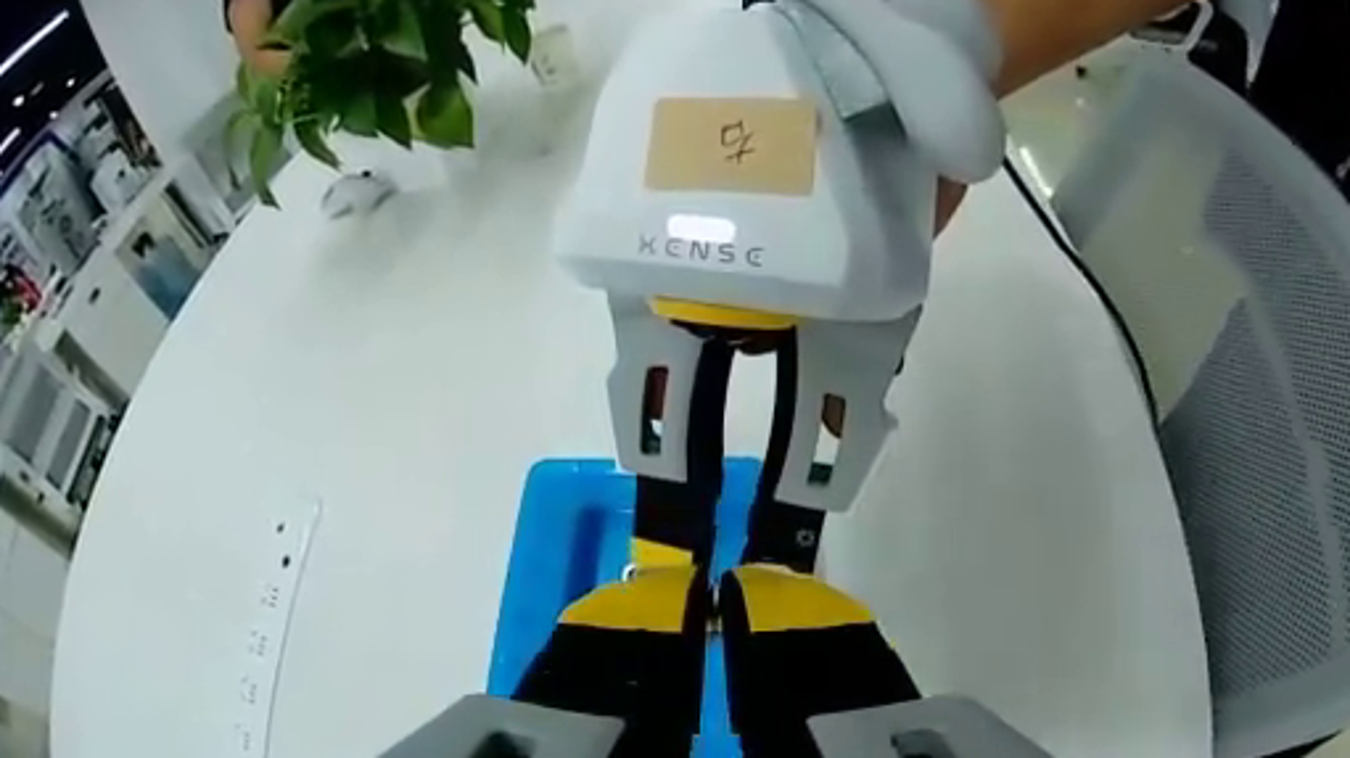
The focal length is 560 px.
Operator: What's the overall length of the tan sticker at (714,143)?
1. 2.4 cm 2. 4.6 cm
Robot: 1
